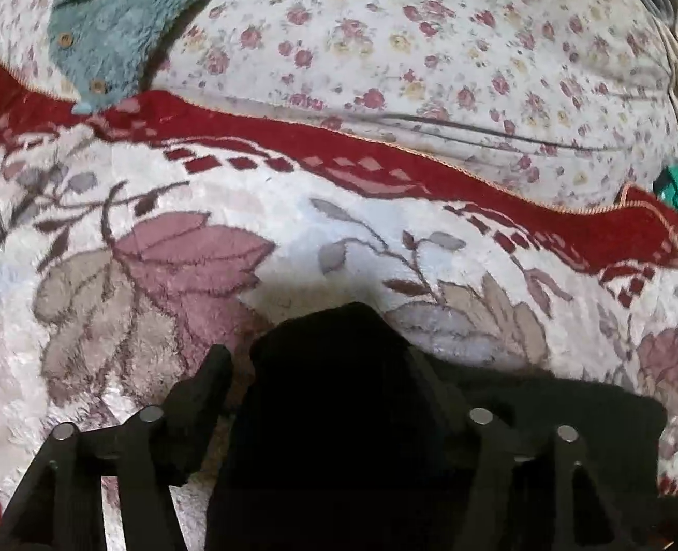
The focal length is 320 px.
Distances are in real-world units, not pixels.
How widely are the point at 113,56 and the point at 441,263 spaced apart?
1.404 ft

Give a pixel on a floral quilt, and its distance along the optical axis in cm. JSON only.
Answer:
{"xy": [420, 42], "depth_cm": 29.5}

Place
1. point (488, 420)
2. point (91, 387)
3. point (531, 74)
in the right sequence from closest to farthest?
point (488, 420) → point (91, 387) → point (531, 74)

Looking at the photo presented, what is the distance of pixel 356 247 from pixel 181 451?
0.16m

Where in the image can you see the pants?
(343,456)

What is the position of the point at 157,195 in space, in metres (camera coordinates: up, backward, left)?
(0.055, -0.186, 0.123)

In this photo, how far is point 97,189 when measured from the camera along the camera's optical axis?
0.569 feet

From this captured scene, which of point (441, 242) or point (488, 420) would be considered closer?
point (488, 420)

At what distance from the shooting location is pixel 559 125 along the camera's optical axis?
33.6 centimetres

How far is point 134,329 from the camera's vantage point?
5.03 inches

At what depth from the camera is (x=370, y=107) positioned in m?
0.33

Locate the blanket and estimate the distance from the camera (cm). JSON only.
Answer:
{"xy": [161, 260], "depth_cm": 15.5}

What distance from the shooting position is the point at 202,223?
180mm

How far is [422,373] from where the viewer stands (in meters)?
0.10

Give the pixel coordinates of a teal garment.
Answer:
(120, 26)

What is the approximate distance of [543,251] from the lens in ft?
0.96

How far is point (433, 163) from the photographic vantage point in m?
0.35

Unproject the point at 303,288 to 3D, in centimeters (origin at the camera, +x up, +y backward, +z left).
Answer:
(-0.7, -17.2, 1.9)

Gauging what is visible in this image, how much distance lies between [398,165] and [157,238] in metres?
0.24

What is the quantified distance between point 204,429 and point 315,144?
0.28 metres

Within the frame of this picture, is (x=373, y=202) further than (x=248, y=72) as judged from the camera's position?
No
